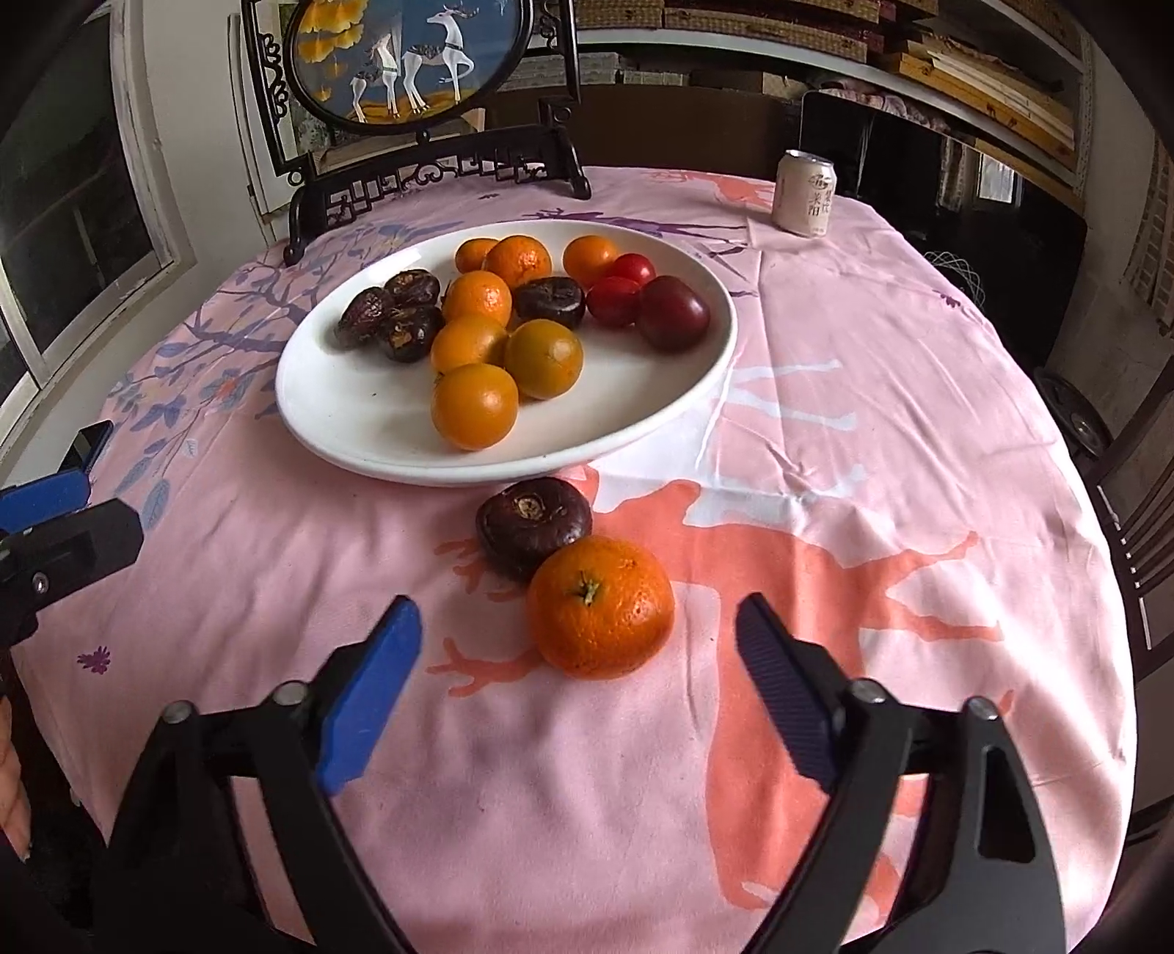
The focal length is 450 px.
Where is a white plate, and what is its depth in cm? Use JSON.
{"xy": [360, 409], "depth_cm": 21.6}
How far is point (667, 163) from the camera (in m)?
0.942
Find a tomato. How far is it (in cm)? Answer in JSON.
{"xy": [613, 299], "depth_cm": 23.5}
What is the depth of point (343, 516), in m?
0.181
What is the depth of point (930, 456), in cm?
18.3
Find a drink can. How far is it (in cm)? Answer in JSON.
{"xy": [805, 187], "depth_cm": 34.3}
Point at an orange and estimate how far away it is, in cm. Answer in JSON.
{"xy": [601, 604], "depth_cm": 11.8}
